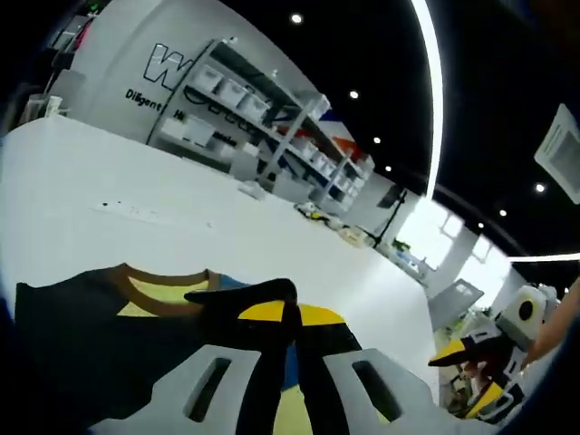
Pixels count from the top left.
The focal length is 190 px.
- the spot at pixel <245, 95> depth (from camera): 5.9 ft
- extra camera distance the spot at pixel <275, 121> compared to the spot at pixel <172, 356>: 8.9 ft
- distance camera to the spot at pixel <275, 83>: 6.1 ft
- farther from camera (the spot at pixel <233, 182> vs the spot at pixel <294, 116>): the spot at pixel <294, 116>
- viewer distance to the spot at pixel <323, 136>: 9.8 ft
- Distance (the spot at pixel <245, 95>, the spot at pixel <172, 356>): 7.5 ft
